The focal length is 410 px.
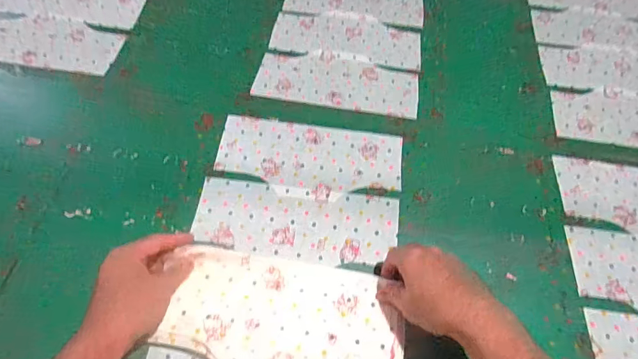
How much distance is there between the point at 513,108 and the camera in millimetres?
723

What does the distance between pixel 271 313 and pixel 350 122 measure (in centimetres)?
33.5

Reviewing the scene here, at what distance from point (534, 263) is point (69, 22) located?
0.903 meters

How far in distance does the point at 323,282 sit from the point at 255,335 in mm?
103

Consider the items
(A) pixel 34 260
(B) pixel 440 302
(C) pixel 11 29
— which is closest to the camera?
(B) pixel 440 302

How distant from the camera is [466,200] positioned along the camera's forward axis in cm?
61.3

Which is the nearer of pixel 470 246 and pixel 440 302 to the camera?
pixel 440 302

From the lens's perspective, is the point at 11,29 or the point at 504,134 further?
the point at 11,29

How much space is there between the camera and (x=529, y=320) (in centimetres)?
52.1

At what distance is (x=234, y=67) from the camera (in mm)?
733

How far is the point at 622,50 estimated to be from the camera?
82.3 cm

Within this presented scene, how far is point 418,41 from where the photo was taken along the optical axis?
2.631 feet

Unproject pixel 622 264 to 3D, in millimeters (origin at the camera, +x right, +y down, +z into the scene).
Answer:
(417, 117, 564)

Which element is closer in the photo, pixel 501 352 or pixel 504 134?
pixel 501 352

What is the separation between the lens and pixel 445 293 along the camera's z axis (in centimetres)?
41.6

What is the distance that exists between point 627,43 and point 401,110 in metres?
0.531

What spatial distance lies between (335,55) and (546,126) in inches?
15.26

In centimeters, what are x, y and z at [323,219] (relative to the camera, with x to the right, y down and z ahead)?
(0.6, 5.6, 57.9)

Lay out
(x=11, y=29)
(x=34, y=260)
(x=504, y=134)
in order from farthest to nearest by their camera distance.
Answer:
1. (x=11, y=29)
2. (x=504, y=134)
3. (x=34, y=260)

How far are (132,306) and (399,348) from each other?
0.299m

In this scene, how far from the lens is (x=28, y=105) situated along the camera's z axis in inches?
26.37

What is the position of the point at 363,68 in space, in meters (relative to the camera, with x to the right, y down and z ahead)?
(0.081, -0.202, 0.749)

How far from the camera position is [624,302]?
537 millimetres
